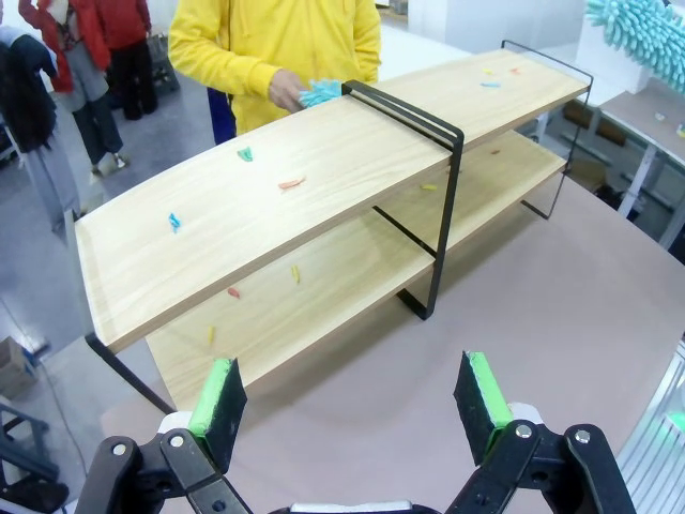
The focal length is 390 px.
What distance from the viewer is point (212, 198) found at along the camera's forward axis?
14.96 inches

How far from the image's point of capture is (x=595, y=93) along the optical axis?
4.680ft

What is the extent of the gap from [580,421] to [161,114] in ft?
12.613

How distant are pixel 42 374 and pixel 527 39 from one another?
330.9cm

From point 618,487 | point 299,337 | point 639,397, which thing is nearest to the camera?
point 618,487

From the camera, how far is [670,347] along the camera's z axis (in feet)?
1.856

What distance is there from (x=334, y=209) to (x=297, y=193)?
0.045m

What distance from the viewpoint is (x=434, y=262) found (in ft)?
1.794

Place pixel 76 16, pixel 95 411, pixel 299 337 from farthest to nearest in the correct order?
pixel 76 16, pixel 95 411, pixel 299 337

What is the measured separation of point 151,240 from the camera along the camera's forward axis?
347 mm

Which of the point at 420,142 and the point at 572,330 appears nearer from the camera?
the point at 420,142

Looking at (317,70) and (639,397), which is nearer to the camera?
(639,397)

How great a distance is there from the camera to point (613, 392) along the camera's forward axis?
1.749 feet

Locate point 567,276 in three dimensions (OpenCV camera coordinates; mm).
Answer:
(458, 28, 699)

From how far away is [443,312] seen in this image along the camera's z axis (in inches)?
26.45

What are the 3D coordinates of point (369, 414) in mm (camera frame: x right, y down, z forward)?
(42, 232, 561)

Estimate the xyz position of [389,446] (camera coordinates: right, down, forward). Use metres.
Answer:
(0.069, 0.270, 0.528)

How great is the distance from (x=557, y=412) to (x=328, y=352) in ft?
1.302

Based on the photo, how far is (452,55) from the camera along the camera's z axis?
147.0 centimetres

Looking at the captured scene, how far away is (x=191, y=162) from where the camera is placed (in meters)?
0.426

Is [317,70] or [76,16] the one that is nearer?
[317,70]

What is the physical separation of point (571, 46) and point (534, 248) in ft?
6.646

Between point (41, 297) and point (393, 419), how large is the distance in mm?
2352
